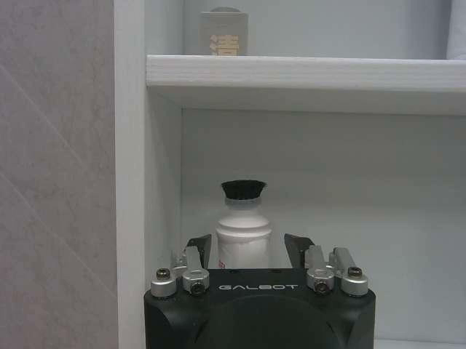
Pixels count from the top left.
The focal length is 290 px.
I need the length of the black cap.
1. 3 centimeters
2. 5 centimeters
1

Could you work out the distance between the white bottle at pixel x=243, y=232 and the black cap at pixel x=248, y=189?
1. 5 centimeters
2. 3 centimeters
2

